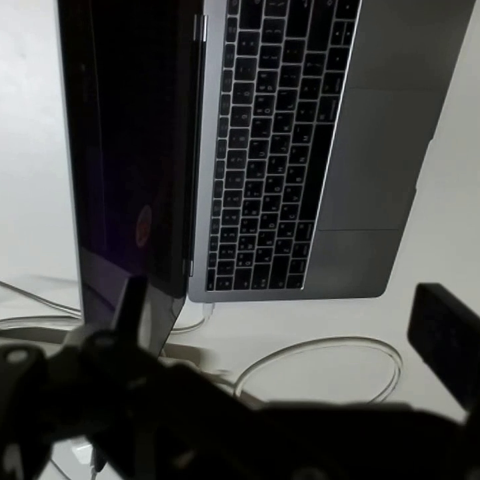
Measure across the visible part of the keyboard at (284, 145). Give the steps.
Real span ≈ 10.3 cm
Edges: (217, 140), (329, 149)
Span in the image = sqrt((329 - 217)^2 + (149 - 140)^2) = 112 px
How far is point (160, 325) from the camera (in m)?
0.435
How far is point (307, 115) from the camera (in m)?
0.422
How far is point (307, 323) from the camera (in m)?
0.558
